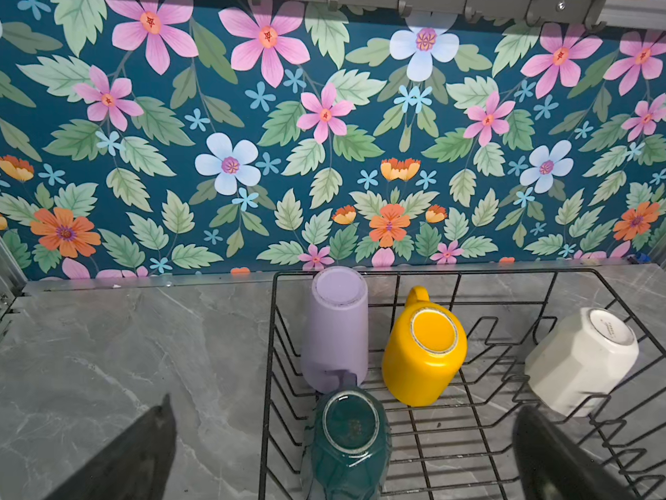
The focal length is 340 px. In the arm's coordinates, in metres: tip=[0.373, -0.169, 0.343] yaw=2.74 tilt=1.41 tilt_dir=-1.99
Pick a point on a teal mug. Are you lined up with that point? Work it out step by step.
Teal mug: pixel (347, 455)
Going straight down, the gripper lands: below the picture
Gap right in the picture ≈ 0.024 m
Gap up in the picture ≈ 0.071 m
Picture right, in the arm's axes = (cos(yaw), sin(yaw)) = (cos(2.74), sin(2.74)) = (-0.920, 0.391)
Picture up, in the arm's axes = (-sin(yaw), cos(yaw)) = (-0.391, -0.920)
Move = gap right × picture right + gap up × picture up = 0.024 × (-0.920, 0.391) + 0.071 × (-0.391, -0.920) = (-0.050, -0.056) m
New position = tip + move = (0.373, -0.169) + (-0.050, -0.056) = (0.323, -0.225) m
Length of the move = √((-0.050)² + (-0.056)²) = 0.075 m
Lined up (within 0.02 m)? 0.075 ≥ 0.02, so no
